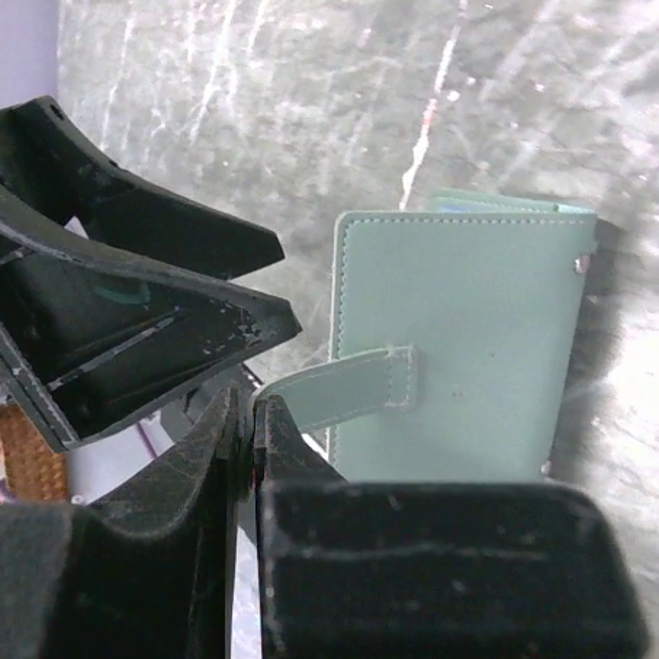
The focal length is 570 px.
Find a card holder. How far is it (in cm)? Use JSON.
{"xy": [457, 296], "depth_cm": 17.1}
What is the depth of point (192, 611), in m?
0.058
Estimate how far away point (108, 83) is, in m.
0.499
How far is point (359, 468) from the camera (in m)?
0.192
